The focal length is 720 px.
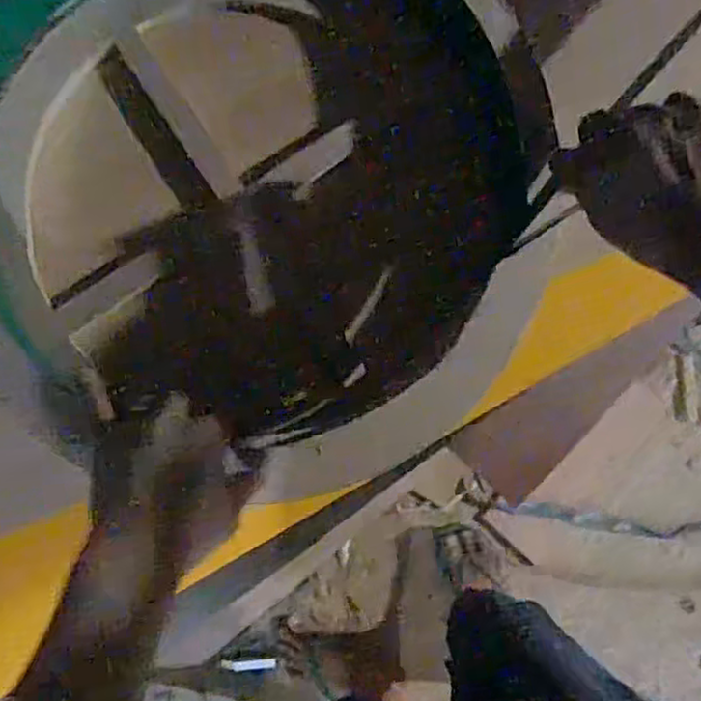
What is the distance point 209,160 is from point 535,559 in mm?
1037

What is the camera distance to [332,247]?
592 millimetres

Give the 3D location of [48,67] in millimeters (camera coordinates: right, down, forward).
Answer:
(-244, -228, 581)

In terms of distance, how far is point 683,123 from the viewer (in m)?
0.450

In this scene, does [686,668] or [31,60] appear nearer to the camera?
[31,60]

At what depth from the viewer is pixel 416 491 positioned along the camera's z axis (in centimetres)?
133.0

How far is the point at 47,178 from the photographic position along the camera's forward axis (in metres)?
0.578

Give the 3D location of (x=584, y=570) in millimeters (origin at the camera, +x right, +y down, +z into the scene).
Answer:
(440, 415, 1354)

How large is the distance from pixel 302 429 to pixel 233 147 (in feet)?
0.782

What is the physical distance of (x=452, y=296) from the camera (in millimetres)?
565

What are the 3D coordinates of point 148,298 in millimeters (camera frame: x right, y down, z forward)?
(-165, -42, 579)

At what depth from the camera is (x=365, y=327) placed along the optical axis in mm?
584

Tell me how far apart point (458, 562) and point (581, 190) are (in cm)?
95.0

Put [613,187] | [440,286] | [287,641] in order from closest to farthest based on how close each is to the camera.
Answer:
[613,187], [440,286], [287,641]

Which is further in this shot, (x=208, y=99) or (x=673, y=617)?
(x=673, y=617)

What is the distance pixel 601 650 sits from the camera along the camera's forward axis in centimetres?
133.9

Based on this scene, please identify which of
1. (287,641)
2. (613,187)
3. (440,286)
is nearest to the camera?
(613,187)

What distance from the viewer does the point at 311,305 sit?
1.935ft

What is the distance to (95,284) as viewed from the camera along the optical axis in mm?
579

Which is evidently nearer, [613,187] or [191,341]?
[613,187]

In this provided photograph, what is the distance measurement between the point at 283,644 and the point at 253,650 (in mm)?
57

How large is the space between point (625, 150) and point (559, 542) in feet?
3.385

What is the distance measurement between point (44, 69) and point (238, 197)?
0.186m
